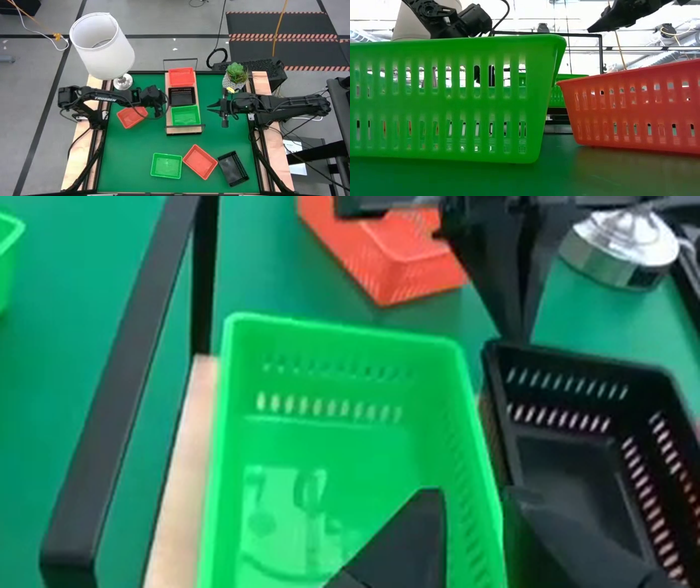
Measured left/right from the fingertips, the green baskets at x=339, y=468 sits two inches to the left.
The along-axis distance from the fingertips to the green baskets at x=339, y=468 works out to eight inches.
